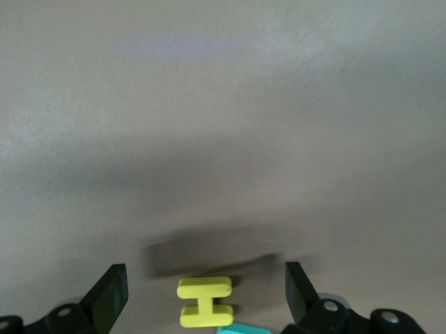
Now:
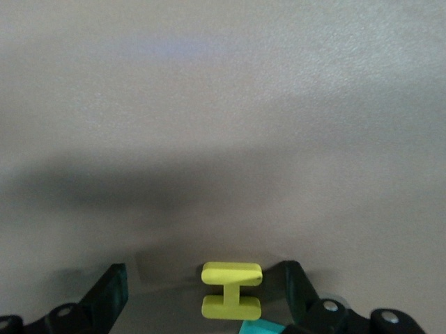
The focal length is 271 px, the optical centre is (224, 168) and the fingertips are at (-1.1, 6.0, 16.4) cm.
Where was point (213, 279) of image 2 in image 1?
[187, 294]
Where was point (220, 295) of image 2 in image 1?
[195, 306]
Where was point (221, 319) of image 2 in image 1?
[198, 327]
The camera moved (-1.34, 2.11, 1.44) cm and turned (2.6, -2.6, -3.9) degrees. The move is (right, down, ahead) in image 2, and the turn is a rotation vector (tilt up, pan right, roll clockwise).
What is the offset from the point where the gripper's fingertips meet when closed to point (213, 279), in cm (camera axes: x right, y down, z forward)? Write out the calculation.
In image 1: (187, 294)
Lens distortion: small
Without the rotation = (187, 294) rotated by (-2.6, 2.6, 3.9) degrees = (190, 306)
Shift in y = 306 - 279 = 27 px
Pixels from centre = 306 - 168 = 138 px
Depth = (focal length * move down - pixels from centre * move ahead) / shift = (271 * 2.11 - 138 * 1.44) / 27 = (571.81 - 198.72) / 27 = 373.09 / 27 = 13.8 cm
Right of the camera = (x - centre x) * depth / focal length = (213 - 224) * 13.8 / 271 = -0.6 cm
Down from the camera = (y - centre y) * depth / focal length = (279 - 168) * 13.8 / 271 = 5.7 cm
Offset = (right, down, depth) - fingertips = (-0.6, 5.7, 13.8) - (-1.1, 6.0, 16.4) = (0.5, -0.3, -2.6) cm
Would closing now pinch that exact spot? maybe
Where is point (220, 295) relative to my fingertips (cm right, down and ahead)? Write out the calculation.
In image 1: (195, 306)
Lens distortion: small
Without the rotation = (195, 306) rotated by (-2.6, 2.6, 3.9) degrees = (197, 319)
Shift in y = 319 - 295 = 24 px
Pixels from centre = 319 - 168 = 151 px
Depth = (focal length * move down - pixels from centre * move ahead) / shift = (271 * 2.11 - 151 * 1.44) / 24 = (571.81 - 217.44) / 24 = 354.37 / 24 = 14.8 cm
Right of the camera = (x - centre x) * depth / focal length = (220 - 224) * 14.8 / 271 = -0.2 cm
Down from the camera = (y - centre y) * depth / focal length = (295 - 168) * 14.8 / 271 = 6.9 cm
Offset = (right, down, depth) - fingertips = (-0.2, 6.9, 14.8) - (-1.1, 6.0, 16.4) = (0.9, 0.9, -1.6) cm
Would closing now pinch that exact spot? yes
